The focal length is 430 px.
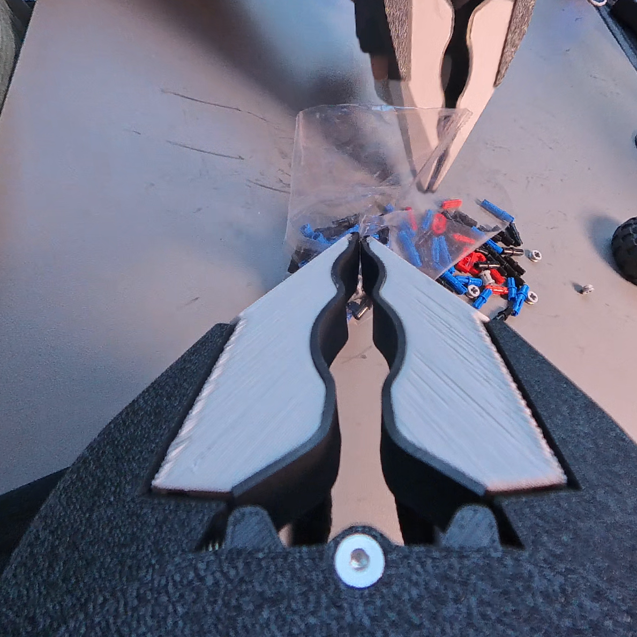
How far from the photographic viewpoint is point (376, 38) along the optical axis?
0.203 m

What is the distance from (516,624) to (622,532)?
2.2cm

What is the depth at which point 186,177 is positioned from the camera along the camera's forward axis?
21.8cm

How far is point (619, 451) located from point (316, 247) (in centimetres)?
12.7

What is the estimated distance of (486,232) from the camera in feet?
0.749

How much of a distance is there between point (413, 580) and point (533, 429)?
0.110 ft

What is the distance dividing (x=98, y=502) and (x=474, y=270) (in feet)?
0.729

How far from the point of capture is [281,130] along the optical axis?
9.82 inches

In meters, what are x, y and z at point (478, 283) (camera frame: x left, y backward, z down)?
(-0.093, -0.239, -0.021)

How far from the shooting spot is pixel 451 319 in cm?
9.5

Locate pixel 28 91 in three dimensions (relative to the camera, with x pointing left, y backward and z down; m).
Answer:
(0.135, -0.212, -0.109)

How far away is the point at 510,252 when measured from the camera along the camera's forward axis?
25.8 cm

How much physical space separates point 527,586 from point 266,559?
0.100 ft

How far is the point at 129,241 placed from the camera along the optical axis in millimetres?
196

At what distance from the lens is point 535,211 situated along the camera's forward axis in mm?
289

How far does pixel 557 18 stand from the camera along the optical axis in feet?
1.493

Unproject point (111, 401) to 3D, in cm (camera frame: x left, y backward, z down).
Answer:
(7.4, -16.9, 2.9)
